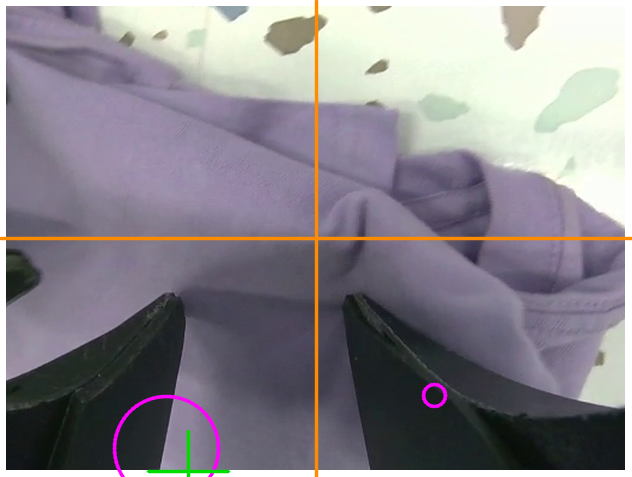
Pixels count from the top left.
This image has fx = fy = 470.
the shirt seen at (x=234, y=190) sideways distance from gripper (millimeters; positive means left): 8
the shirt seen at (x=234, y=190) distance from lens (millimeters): 139
